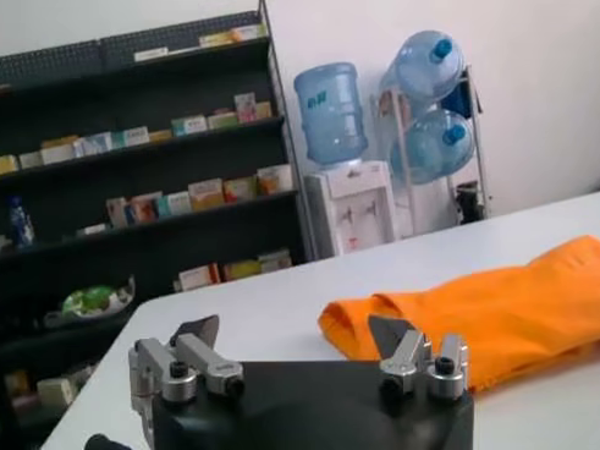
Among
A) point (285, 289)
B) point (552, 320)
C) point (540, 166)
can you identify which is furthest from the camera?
point (540, 166)

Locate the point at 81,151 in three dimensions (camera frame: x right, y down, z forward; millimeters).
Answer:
(-888, -299, 1582)

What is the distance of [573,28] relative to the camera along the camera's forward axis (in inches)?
83.83

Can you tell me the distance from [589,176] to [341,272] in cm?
224.7

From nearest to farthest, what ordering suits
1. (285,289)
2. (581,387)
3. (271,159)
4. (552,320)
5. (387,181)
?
(581,387) < (552,320) < (285,289) < (387,181) < (271,159)

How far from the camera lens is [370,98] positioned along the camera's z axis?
1.922 m

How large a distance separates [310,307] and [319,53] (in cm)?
168.1

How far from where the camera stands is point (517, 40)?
2083 millimetres

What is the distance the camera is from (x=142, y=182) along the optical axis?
1.826 metres

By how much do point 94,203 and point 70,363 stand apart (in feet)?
2.584

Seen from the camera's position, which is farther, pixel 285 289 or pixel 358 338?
pixel 285 289

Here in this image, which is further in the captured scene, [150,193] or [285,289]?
[150,193]

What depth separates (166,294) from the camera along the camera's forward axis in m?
1.887

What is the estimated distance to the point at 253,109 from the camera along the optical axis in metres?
1.727

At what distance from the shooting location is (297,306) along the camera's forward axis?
51.8 cm

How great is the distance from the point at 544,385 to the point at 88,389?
1.341ft

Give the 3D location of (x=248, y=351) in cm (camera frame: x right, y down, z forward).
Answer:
(-5.4, 13.2, 41.7)

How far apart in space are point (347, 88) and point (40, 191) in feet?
4.684

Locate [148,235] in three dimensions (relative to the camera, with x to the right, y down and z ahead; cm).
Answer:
(-70.9, 4.9, 184.0)

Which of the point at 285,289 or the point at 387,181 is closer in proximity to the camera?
the point at 285,289

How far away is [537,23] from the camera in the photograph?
2.090 metres

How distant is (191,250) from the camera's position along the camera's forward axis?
188.3cm

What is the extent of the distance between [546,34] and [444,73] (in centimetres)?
92.5
